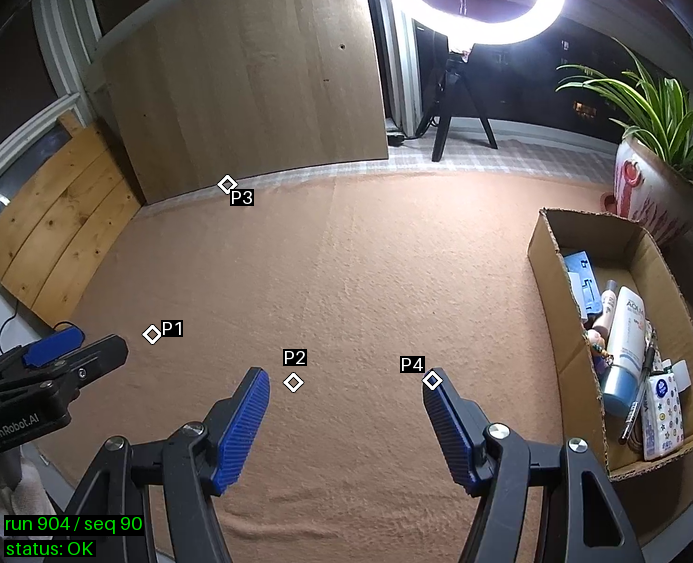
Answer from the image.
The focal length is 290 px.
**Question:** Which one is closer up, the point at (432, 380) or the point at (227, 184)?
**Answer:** the point at (432, 380)

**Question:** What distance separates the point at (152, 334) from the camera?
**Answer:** 30.7 centimetres

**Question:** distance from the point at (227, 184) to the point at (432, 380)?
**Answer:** 54.4 centimetres

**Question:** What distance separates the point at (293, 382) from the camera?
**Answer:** 24.4 centimetres

